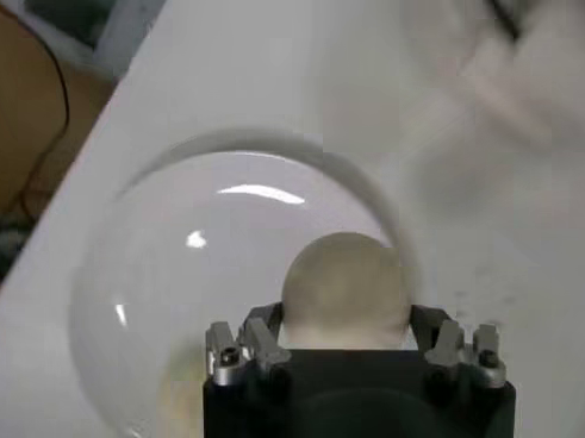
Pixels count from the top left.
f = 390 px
**What's the distance from my viewpoint to the plate @ (156, 310)? In centimeters, please.**
39.9 centimetres

**Tell me the distance between the bun @ (344, 289) and the plate @ (156, 310). In centimeters, please.**
25.6 centimetres

**Give me the depth of the bun @ (344, 289). In centimeters, please.**
20.9 centimetres

**I need to know which is nearer the camera, the spot at (398, 331) or the spot at (22, 387).**
the spot at (398, 331)

**How far off is the spot at (437, 295) from whoever took this picture? In centimeters, please.**
39.6 centimetres

**depth from camera for the spot at (403, 158)
In centimeters, please.**
38.5 centimetres

